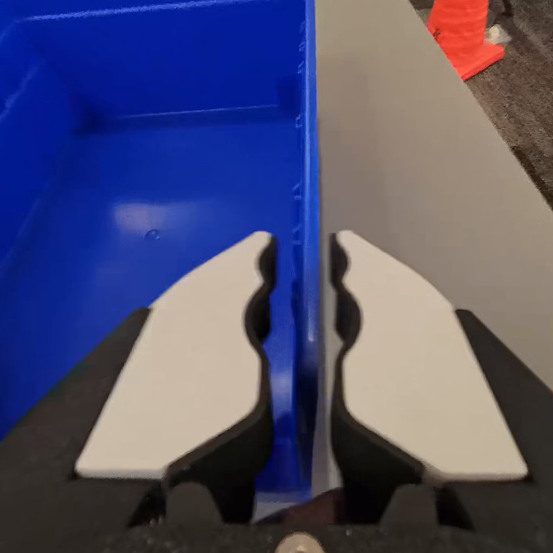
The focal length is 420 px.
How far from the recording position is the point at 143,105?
34.5cm

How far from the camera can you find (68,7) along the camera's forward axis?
11.51 inches

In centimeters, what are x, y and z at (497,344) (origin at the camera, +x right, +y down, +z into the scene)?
(4.5, 1.4, 8.2)

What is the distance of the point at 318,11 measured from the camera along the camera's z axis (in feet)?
1.396

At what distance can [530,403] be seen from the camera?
0.231ft

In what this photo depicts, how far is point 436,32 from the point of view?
4.885 feet

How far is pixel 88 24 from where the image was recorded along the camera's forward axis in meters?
0.297

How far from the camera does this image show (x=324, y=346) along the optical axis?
20.3 centimetres

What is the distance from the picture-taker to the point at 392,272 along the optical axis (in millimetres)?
105

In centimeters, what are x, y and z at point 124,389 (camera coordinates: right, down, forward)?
(-2.6, 2.0, 7.7)

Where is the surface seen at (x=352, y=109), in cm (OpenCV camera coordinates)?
(6.1, -13.0, 32.4)

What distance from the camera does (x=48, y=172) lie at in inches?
12.50
